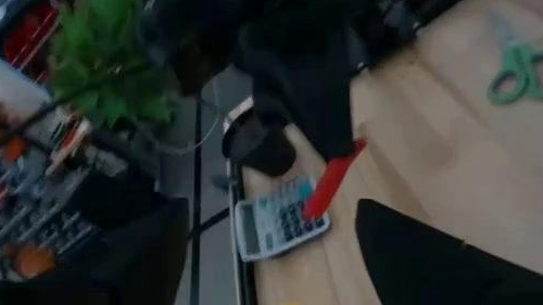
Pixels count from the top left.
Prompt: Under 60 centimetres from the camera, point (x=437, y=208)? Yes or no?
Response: yes

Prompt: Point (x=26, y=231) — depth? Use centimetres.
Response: 280.5 centimetres

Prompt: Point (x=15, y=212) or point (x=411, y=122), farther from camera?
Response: point (x=15, y=212)

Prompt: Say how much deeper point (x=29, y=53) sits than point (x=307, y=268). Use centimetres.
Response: 385.8 centimetres

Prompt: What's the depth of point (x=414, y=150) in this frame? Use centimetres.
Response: 50.7 centimetres

